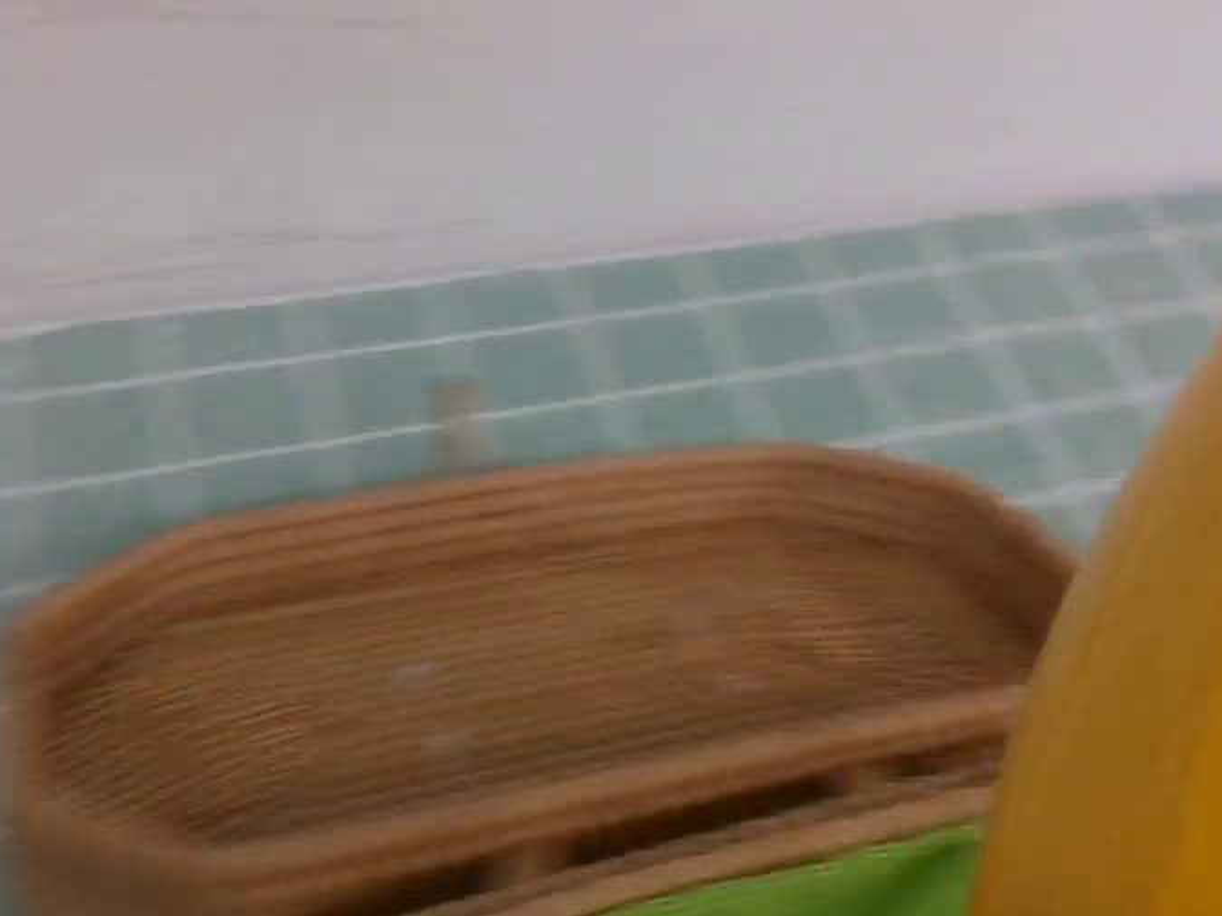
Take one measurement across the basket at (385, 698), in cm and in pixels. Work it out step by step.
True size ≈ 29.4 cm
Opposite edges: (7, 802), (1031, 523)
Size in the image = √((1031 − 7)² + (802 − 523)²) = 1061 px
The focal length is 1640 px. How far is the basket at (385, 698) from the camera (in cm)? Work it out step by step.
Depth = focal length × true size ÷ size in the image = 1640 × 29.4 ÷ 1061 = 45.4 cm
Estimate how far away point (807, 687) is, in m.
0.47
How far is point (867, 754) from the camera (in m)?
0.40
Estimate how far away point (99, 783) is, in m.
0.42
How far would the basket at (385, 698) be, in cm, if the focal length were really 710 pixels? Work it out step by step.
Depth = focal length × true size ÷ size in the image = 710 × 29.4 ÷ 1061 = 19.7 cm
